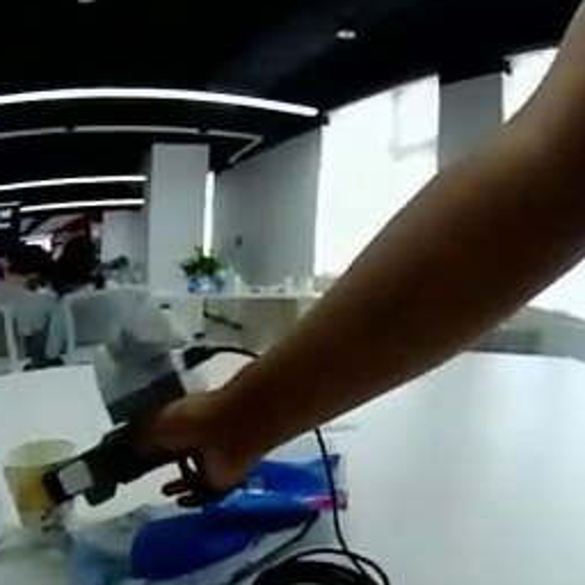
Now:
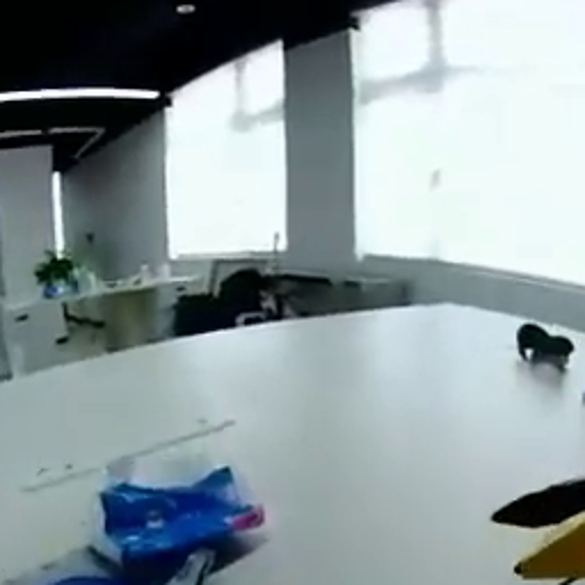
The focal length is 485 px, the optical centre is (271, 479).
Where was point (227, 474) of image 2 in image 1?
[337, 459]
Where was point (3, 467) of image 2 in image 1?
hidden
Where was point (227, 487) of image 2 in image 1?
[335, 469]
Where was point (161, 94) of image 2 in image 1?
[319, 113]
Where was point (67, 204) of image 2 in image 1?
[218, 205]
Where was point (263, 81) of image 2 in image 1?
[418, 114]
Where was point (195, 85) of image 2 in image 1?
[352, 109]
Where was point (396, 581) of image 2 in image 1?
[461, 565]
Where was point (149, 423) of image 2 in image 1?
hidden
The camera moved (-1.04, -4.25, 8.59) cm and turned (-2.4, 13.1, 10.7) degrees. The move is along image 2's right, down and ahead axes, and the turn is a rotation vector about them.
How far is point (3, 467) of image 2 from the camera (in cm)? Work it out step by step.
Match in image 1: hidden, so can't triangulate
Depth ≈ 55.7 cm
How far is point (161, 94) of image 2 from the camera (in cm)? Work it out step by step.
Match in image 1: (319, 113)
Lens distortion: too large to triangulate
Depth ≈ 347.2 cm
